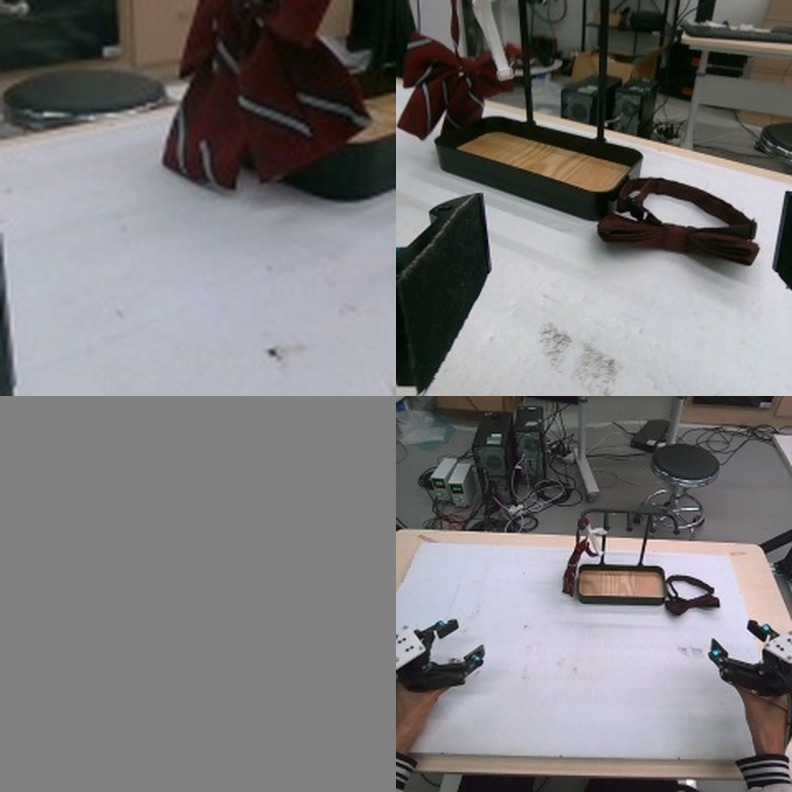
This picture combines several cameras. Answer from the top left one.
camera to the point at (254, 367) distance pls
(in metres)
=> 0.224m, roughly.
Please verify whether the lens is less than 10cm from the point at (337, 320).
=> no
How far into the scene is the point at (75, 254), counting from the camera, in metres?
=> That's 0.297m.
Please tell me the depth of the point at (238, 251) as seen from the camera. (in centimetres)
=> Approximately 29.9cm.
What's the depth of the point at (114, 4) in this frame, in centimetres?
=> 289.8cm, roughly.
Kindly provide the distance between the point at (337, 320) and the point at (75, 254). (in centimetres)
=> About 11.2cm apart.
